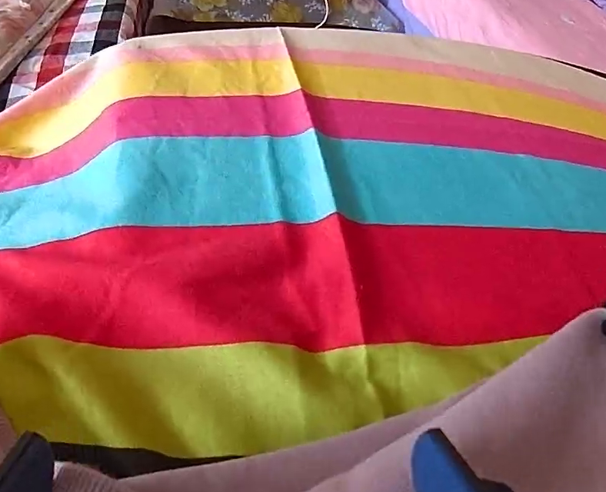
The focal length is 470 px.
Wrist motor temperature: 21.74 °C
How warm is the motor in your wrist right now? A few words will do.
It's 21.74 °C.
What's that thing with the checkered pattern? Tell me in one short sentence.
It is a piece of checkered fabric.
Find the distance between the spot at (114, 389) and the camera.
155 mm from the camera.
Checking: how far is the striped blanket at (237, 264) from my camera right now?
Estimated at 200 mm.
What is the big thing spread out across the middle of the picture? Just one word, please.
Cloth
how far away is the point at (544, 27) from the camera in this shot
Approximately 866 mm.
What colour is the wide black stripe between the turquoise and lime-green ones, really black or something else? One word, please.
Red
